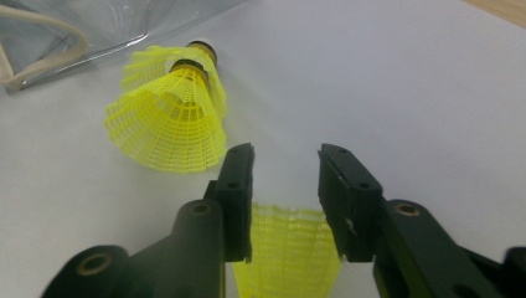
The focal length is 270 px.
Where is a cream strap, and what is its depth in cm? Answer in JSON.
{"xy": [57, 60], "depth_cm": 21.3}
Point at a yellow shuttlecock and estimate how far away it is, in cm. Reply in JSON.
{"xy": [166, 112], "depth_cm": 18.0}
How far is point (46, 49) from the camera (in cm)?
23.2
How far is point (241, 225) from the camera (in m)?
0.074
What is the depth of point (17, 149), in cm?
18.2
